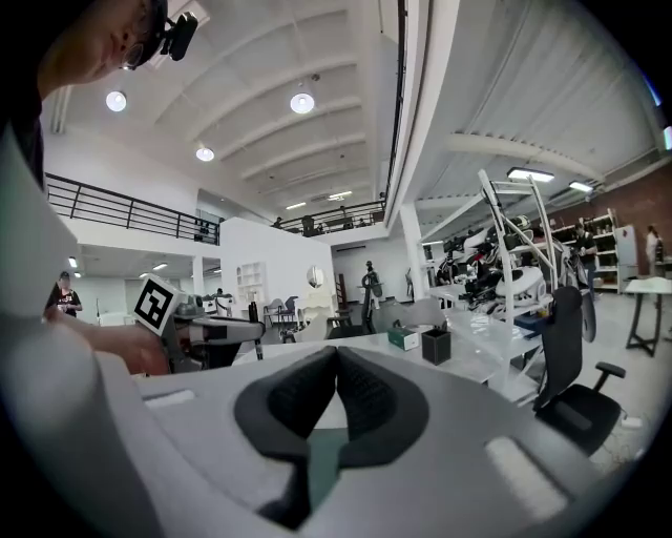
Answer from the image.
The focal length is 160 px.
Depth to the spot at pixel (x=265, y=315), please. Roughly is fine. Around 4.2 m
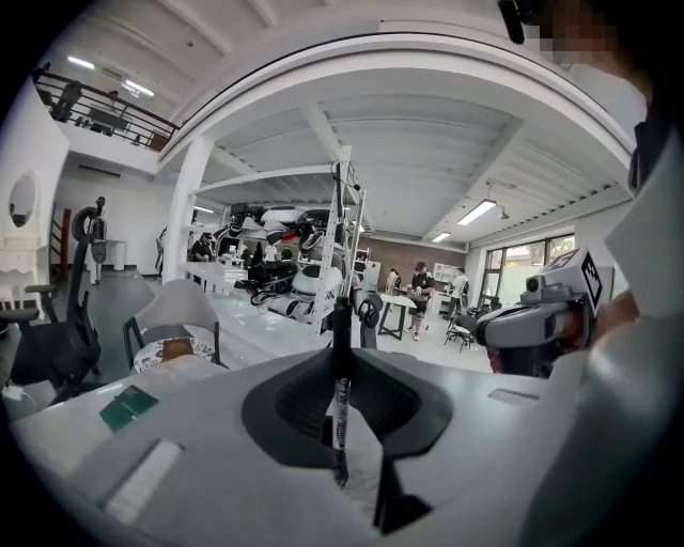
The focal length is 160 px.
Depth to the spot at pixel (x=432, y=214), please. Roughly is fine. Around 3.8 m
